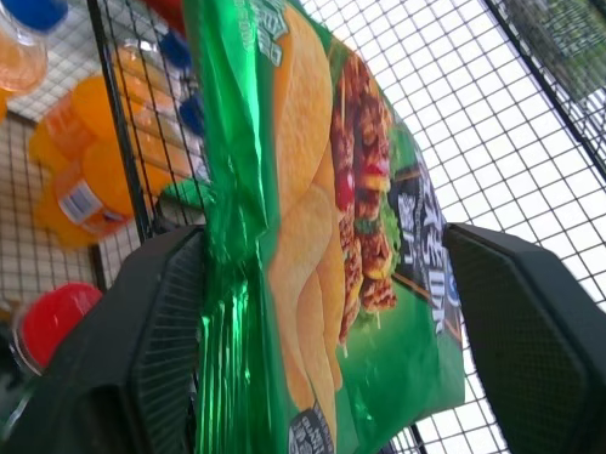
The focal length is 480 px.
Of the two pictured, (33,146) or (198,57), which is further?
(33,146)

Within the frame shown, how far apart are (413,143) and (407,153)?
0.016 m

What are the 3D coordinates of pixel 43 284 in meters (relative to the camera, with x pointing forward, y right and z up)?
(0.342, -0.192, -0.043)

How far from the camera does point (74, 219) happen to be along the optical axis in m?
0.345

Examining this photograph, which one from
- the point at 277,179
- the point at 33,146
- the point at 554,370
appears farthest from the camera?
the point at 33,146

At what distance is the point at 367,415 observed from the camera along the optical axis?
0.130m

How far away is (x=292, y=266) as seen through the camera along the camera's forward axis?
9.8cm

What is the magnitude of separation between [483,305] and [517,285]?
0.49 inches

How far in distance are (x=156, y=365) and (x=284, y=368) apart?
28 mm

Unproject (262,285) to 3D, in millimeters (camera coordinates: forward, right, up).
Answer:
(87, -7, -11)

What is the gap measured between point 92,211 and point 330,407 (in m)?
0.286

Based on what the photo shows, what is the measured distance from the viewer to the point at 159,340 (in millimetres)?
71

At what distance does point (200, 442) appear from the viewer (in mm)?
82

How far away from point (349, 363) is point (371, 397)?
0.056ft

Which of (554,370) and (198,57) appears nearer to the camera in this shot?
(554,370)

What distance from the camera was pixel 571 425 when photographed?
6.6 cm

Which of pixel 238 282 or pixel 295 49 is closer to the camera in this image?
pixel 238 282

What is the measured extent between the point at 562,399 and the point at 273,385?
0.145ft

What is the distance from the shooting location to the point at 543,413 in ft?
0.231

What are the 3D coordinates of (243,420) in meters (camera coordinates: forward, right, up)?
(0.082, -0.010, -0.033)

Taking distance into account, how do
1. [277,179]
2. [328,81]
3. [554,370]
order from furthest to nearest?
1. [328,81]
2. [277,179]
3. [554,370]

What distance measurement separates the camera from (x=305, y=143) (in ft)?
0.373

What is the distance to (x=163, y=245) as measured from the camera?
3.57 inches
